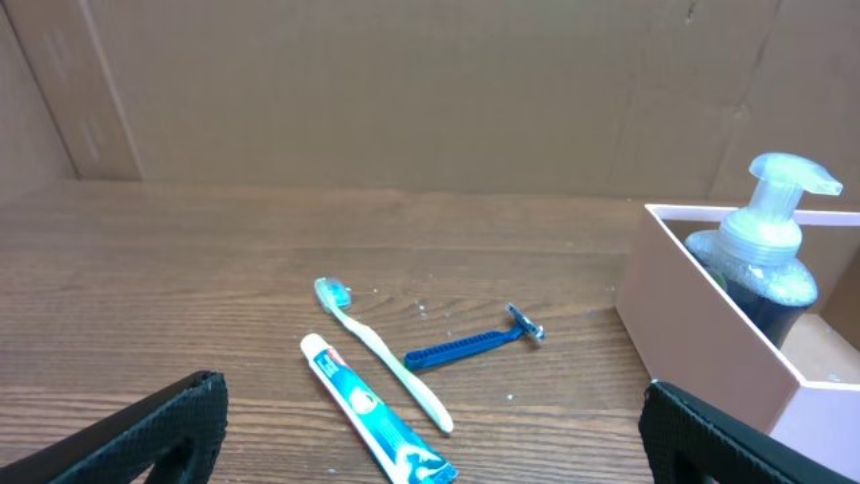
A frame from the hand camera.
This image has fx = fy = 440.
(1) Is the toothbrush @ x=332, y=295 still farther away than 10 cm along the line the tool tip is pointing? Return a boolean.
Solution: True
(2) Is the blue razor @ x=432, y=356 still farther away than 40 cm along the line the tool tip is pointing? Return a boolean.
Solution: False
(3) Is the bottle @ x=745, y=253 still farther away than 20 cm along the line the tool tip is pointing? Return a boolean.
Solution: False
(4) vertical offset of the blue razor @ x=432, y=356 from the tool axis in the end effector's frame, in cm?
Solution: Down by 14.5 cm
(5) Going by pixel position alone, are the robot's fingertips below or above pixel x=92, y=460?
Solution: Above
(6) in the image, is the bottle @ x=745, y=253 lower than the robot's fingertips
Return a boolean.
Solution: False
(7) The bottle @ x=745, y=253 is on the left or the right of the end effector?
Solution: Right
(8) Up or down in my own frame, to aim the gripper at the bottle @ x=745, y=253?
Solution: Down
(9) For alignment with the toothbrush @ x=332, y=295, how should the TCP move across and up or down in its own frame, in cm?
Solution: Left by 8.7 cm and down by 13.7 cm
